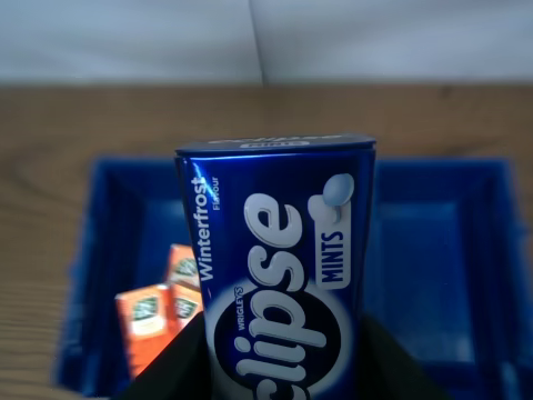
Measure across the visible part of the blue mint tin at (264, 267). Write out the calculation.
True size ≈ 3.1 cm
Opposite edges: (199, 267), (362, 267)
Apparent size = 362 - 199 = 163 px
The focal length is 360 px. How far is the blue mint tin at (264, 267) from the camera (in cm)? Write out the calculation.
Depth = focal length · true size / apparent size = 360 · 3.1 / 163 = 6.8 cm
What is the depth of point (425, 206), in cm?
33.7
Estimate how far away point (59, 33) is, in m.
0.320
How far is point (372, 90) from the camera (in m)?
0.390
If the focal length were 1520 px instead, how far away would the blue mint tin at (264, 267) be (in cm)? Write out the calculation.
Depth = focal length · true size / apparent size = 1520 · 3.1 / 163 = 28.9 cm
